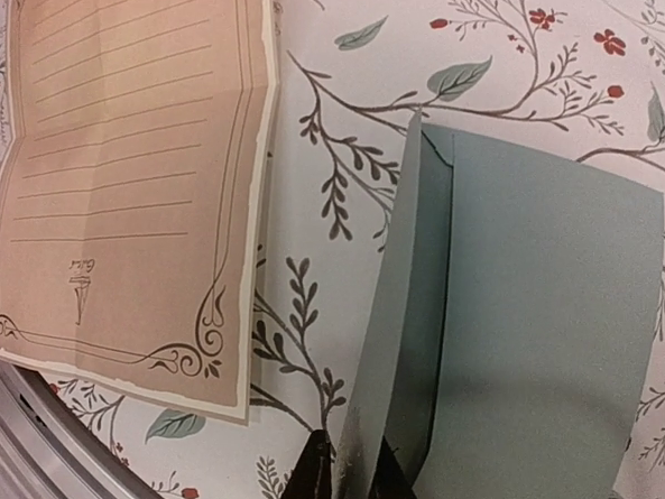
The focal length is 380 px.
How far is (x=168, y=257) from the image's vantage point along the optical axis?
0.455 ft

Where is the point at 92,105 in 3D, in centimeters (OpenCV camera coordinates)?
(-12.5, -7.4, 16.2)

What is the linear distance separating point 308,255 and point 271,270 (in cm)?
1.5

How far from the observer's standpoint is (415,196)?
0.122 m

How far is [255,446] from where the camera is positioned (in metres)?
0.126

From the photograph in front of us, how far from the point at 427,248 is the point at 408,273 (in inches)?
0.44

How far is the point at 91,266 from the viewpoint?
0.149 metres

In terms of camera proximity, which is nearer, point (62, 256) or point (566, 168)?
point (566, 168)

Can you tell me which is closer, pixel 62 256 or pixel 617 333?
pixel 617 333

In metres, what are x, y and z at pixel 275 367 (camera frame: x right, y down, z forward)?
(-0.020, 0.042, 0.130)

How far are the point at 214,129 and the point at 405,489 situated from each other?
0.139m

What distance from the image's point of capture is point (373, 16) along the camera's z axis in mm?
146

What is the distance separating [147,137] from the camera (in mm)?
154

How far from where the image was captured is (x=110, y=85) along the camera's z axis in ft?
0.514

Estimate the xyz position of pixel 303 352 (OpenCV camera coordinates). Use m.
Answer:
(-0.010, 0.036, 0.129)

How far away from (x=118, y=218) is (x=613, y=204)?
20.3cm

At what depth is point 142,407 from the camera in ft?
0.445

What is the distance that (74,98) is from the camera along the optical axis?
162 mm

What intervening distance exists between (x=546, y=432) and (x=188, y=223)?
0.151 m

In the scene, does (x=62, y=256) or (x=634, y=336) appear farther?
(x=62, y=256)

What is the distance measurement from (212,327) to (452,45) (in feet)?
0.473
